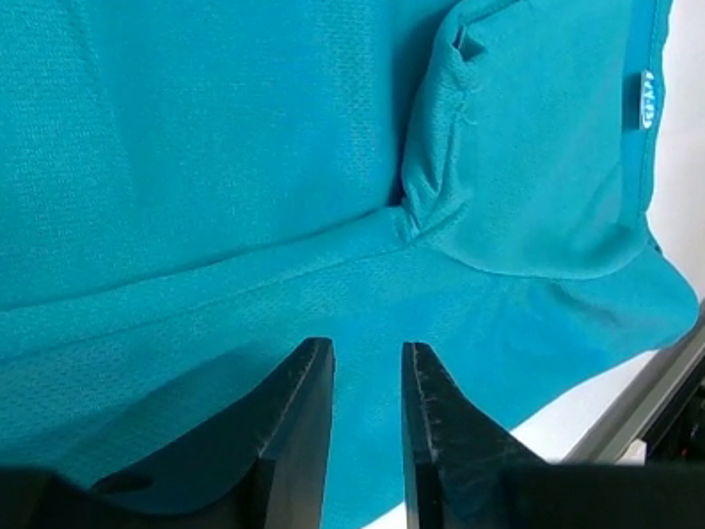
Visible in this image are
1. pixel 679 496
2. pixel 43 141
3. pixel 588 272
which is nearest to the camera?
pixel 679 496

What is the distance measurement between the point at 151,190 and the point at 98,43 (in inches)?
1.10

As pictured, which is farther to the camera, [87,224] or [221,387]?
[221,387]

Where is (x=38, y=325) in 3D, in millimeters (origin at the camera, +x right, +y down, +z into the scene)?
(-54, 11, 123)

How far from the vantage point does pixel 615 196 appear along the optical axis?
0.954ft

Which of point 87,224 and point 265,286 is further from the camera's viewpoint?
point 265,286

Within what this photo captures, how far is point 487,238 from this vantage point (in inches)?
8.36

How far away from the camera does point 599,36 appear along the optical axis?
24.5 cm

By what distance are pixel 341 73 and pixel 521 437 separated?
0.594 ft

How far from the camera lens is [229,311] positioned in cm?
15.1

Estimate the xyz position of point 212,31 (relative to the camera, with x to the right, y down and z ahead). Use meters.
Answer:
(-0.028, -0.046, 0.140)

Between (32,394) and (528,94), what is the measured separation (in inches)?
6.25

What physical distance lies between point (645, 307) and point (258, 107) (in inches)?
8.44

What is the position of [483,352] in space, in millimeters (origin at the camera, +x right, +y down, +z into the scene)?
(46, 31, 243)

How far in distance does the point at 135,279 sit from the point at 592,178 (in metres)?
0.191

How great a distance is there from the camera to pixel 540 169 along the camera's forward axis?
0.229 meters

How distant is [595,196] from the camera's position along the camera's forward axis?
0.274 metres

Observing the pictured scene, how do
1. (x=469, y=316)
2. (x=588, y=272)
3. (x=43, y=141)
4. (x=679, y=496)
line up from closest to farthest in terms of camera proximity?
(x=679, y=496) < (x=43, y=141) < (x=469, y=316) < (x=588, y=272)

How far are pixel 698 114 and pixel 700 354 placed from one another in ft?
0.588

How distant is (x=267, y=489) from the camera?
0.257ft

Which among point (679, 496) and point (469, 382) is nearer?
point (679, 496)

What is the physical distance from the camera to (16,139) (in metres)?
0.117

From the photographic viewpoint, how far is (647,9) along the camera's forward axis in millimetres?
290
